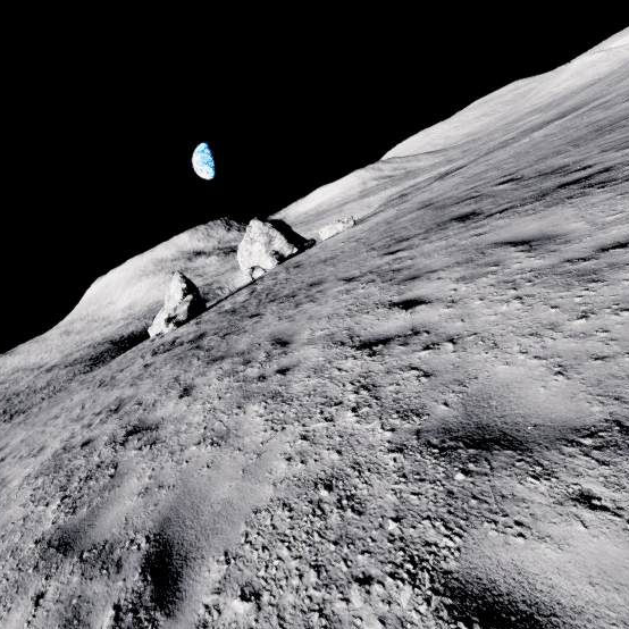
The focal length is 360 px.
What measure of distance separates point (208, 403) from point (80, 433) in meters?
3.89

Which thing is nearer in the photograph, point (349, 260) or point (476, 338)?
point (476, 338)

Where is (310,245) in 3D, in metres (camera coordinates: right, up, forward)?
(-0.54, 7.17, 38.36)

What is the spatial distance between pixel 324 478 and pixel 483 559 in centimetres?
125

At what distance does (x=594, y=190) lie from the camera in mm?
6235

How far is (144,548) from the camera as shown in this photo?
2.94m

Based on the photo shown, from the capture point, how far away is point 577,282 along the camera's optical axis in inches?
148

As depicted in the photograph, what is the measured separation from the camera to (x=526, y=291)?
159 inches

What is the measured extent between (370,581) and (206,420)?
3401mm

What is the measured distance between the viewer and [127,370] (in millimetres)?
12657

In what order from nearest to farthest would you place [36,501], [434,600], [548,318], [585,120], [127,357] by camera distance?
[434,600] < [548,318] < [36,501] < [585,120] < [127,357]

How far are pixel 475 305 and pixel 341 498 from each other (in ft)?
9.11

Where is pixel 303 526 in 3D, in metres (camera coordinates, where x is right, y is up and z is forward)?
(-0.08, -1.45, 2.45)

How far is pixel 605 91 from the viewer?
21.1m

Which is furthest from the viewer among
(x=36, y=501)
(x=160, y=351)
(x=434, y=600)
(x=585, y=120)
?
(x=585, y=120)

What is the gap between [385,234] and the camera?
12.8 m

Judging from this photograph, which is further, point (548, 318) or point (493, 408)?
point (548, 318)

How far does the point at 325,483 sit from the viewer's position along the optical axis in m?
2.74

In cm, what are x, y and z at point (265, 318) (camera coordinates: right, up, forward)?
(-128, -11, 915)

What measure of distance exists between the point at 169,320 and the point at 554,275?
18868 millimetres

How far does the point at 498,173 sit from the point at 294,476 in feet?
45.0

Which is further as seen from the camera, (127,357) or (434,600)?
(127,357)

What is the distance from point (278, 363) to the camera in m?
5.50
